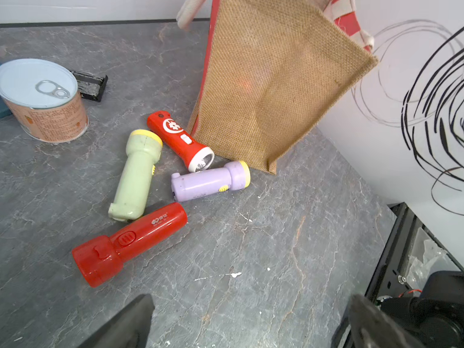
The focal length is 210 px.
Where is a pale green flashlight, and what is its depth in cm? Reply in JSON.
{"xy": [144, 144], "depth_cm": 28.6}
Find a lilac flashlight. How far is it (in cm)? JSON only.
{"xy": [196, 185], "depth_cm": 30.2}
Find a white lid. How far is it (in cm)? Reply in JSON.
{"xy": [36, 83], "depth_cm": 24.8}
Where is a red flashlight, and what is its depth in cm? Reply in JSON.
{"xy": [101, 256], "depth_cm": 21.2}
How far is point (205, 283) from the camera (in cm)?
28.0
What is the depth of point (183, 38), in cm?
49.3
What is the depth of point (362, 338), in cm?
8.4
